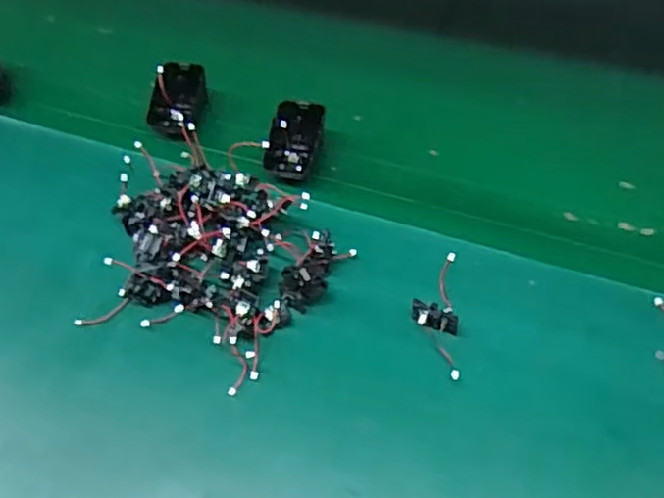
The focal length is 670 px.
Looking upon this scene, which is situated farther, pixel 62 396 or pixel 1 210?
pixel 1 210

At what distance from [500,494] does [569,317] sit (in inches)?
5.37

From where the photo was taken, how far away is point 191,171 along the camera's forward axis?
52.8 cm

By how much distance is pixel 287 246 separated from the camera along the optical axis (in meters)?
0.53

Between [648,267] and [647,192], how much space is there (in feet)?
0.26

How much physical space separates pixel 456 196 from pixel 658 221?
15.9 cm

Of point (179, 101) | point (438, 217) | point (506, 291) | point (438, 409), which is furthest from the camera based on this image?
point (179, 101)

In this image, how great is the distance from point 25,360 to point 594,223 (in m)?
0.45

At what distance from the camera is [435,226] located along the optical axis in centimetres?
54.4

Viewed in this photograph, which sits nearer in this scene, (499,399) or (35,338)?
(499,399)

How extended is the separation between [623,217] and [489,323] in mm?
150

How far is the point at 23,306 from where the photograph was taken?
52.2 cm

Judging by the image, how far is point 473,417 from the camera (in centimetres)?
44.0

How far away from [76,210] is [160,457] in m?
0.23

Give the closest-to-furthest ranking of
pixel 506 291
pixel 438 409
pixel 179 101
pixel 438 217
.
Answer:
1. pixel 438 409
2. pixel 506 291
3. pixel 438 217
4. pixel 179 101

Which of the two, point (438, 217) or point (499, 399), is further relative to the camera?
point (438, 217)

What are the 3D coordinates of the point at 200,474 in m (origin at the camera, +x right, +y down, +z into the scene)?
(-0.086, 0.147, 0.439)

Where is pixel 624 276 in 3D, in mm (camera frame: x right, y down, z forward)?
(213, 20, 491)

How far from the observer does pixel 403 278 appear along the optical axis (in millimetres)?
499

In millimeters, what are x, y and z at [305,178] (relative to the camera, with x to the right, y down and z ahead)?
(-23, -60, 574)

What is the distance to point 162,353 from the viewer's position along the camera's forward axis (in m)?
0.48

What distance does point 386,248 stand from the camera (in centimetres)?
51.3

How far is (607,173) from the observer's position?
568mm
